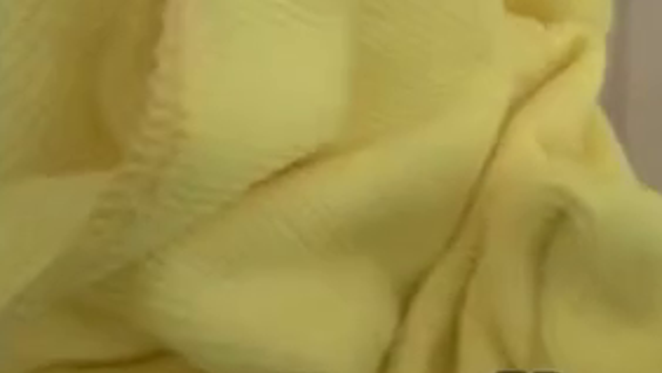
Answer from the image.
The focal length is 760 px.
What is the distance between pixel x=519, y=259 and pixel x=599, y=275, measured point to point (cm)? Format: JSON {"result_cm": 1.4}
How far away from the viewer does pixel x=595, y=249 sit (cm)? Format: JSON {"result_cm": 11.9}
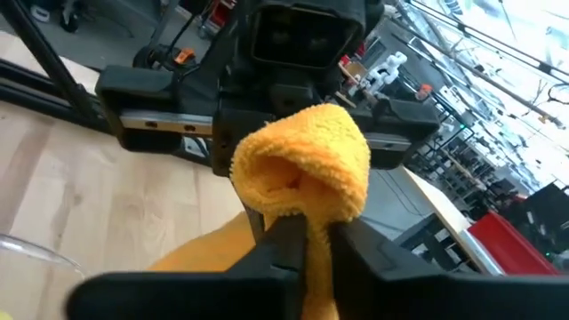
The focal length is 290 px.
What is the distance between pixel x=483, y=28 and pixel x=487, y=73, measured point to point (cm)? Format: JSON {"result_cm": 62.7}
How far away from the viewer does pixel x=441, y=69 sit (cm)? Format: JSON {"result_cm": 450.3}
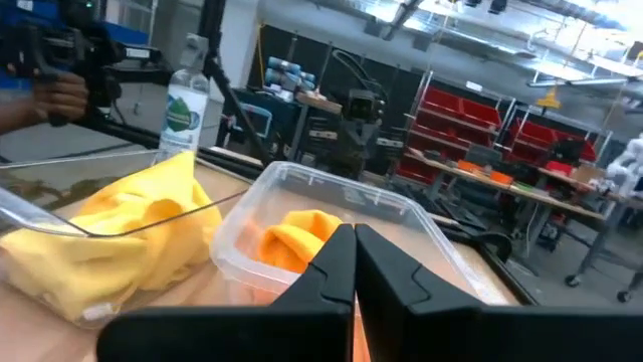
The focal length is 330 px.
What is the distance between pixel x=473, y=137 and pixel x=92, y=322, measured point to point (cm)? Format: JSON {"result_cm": 414.3}
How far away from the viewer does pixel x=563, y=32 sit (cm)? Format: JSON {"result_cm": 390.2}
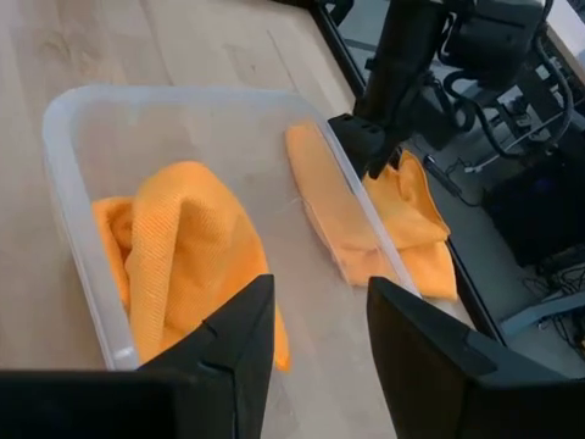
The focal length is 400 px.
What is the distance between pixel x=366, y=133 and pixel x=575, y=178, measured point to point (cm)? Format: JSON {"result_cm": 230.0}
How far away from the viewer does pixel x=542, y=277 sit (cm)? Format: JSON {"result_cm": 255.8}
